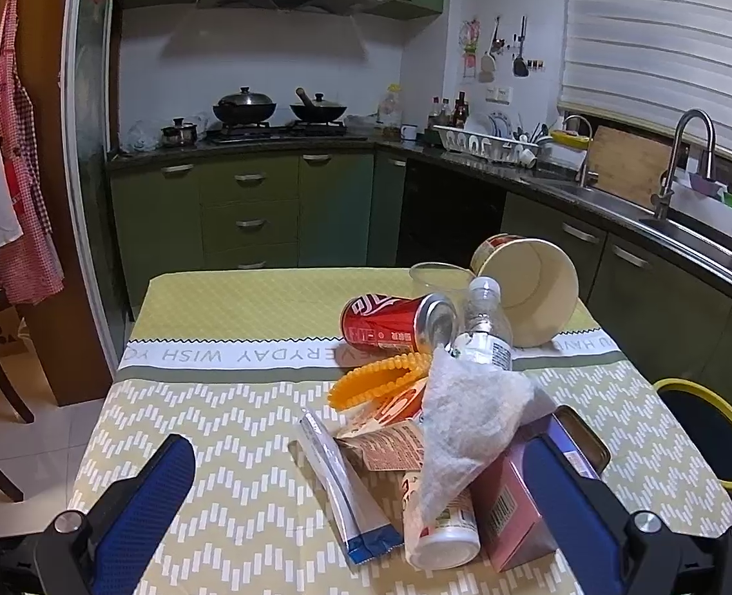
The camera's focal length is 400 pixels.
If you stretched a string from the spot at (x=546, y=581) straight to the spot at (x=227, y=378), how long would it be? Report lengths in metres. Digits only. 0.33
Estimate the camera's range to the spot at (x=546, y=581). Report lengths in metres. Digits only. 0.20
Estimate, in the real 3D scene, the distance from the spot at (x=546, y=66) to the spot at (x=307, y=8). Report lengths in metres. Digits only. 1.32
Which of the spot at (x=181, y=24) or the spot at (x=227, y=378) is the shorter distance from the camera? spot at (x=227, y=378)
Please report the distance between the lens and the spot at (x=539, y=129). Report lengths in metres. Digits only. 1.58
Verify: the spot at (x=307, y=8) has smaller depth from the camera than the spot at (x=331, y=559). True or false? False.
